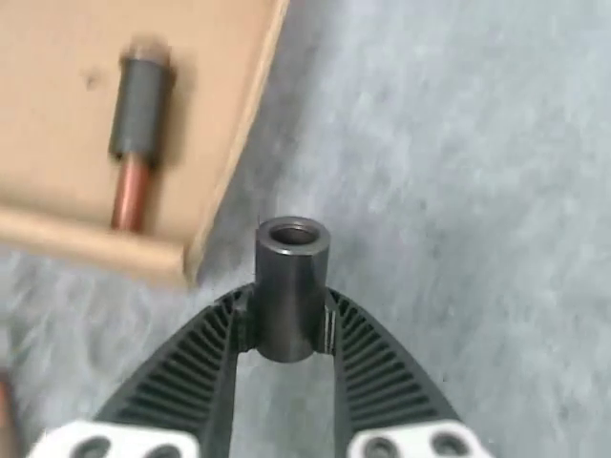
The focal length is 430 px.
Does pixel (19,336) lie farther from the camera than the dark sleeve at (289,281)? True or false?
true
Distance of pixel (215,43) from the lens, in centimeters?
Around 19.7 centimeters.
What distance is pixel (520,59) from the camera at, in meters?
0.235 meters or so.
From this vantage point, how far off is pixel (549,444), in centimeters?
Close to 16.8 centimeters.
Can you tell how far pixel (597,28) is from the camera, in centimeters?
Approximately 25.8 centimeters.
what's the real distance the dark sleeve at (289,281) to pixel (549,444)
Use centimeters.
About 13.8 centimeters apart.
